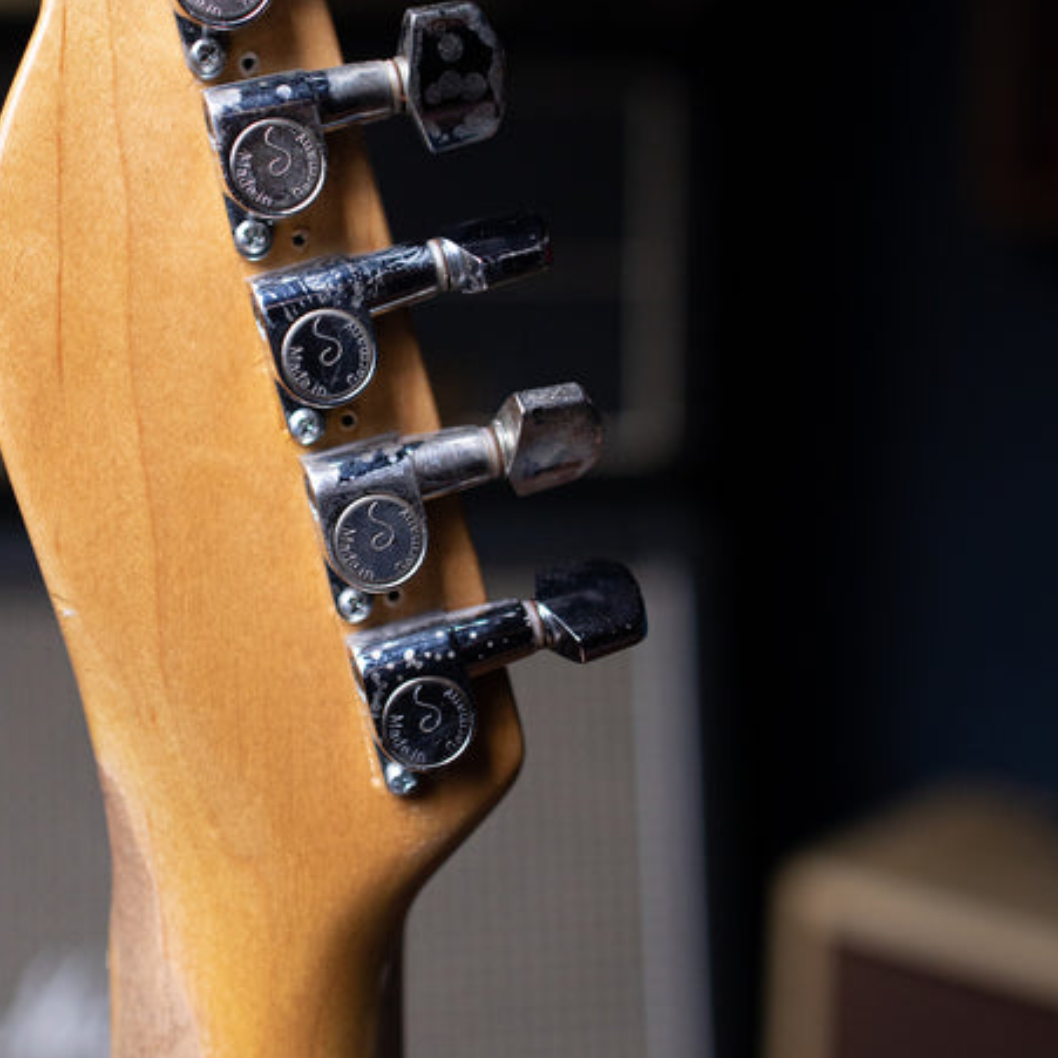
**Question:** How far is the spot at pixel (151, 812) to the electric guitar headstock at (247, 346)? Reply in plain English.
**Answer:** The distance of the spot at pixel (151, 812) from the electric guitar headstock at (247, 346) is about 6.7 cm.

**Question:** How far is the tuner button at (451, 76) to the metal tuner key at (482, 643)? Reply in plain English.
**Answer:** The distance of the tuner button at (451, 76) from the metal tuner key at (482, 643) is about 7.6 cm.

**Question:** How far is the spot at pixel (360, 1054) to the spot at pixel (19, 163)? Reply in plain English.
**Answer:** The distance of the spot at pixel (360, 1054) from the spot at pixel (19, 163) is about 13.6 cm.

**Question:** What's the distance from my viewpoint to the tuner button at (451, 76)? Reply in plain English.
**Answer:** Seen from the camera, the tuner button at (451, 76) lies at a depth of 35.3 cm.

